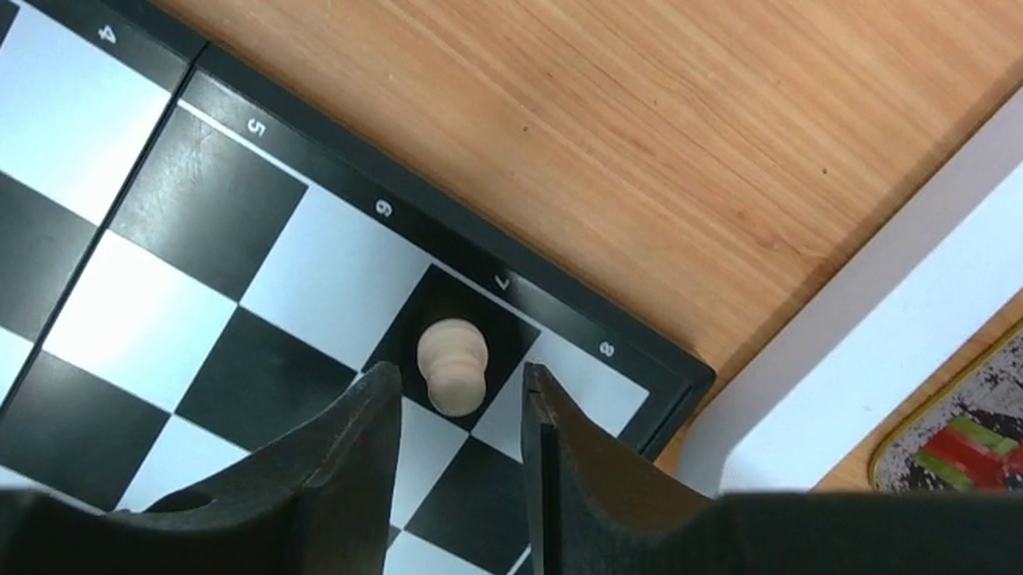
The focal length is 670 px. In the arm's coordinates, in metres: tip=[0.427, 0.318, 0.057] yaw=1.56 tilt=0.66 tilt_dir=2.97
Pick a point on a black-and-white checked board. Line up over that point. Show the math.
Black-and-white checked board: at (136, 257)
Where the gripper would land: (460, 381)
Gap right in the picture: about -0.070 m
Gap up in the picture: about 0.027 m
Picture right, in the arm's axes = (cos(yaw), sin(yaw)) = (cos(1.56), sin(1.56)) = (0.011, 1.000)
Picture up, in the arm's axes = (-sin(yaw), cos(yaw)) = (-1.000, 0.011)
Move = gap right * picture right + gap up * picture up = -0.070 * (0.011, 1.000) + 0.027 * (-1.000, 0.011) = (-0.028, -0.070) m
Goal = tip + move = (0.427, 0.318) + (-0.028, -0.070) = (0.399, 0.248) m
Distance to move = sqrt((-0.028)^2 + (-0.070)^2) = 0.075 m
Already lined up (within 0.02 m)? 0.075 >= 0.02, so no
